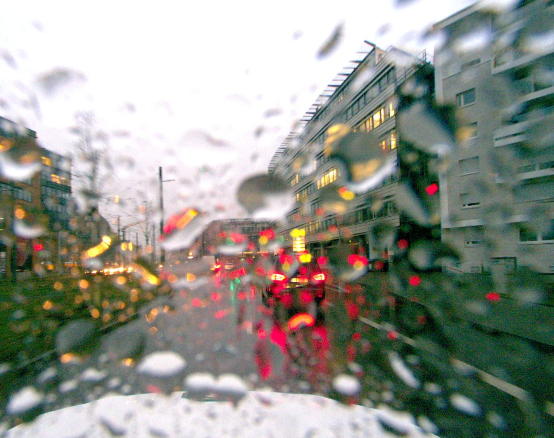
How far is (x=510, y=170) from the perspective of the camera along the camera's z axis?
104 feet

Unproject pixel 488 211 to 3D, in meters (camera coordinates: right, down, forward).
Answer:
(15.95, -0.34, 32.05)

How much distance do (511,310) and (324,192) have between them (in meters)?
47.3

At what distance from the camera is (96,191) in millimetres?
9756

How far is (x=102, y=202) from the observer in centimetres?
976

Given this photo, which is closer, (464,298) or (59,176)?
(59,176)

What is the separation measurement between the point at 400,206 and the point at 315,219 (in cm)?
2014

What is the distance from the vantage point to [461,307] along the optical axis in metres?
11.1

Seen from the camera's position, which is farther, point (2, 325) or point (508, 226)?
point (508, 226)

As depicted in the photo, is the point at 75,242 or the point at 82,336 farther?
the point at 75,242

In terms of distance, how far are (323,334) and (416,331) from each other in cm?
318

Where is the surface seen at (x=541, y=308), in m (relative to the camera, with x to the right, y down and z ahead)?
(6.59, 2.37, 10.54)

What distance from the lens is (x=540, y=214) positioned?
97.9ft

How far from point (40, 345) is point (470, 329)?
8729 millimetres

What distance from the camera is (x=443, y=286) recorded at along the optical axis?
61.9 feet

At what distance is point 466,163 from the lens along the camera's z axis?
1322 inches

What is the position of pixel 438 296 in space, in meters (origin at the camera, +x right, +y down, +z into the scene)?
(5.70, 2.91, 14.32)

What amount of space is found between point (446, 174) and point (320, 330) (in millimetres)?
27517

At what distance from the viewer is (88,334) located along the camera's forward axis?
6134 millimetres

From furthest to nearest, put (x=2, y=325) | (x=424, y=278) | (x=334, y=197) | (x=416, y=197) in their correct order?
1. (x=334, y=197)
2. (x=416, y=197)
3. (x=424, y=278)
4. (x=2, y=325)

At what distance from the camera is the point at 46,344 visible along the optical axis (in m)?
5.21

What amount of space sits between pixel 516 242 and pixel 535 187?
4.01 m

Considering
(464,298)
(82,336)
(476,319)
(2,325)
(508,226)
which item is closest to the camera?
(82,336)
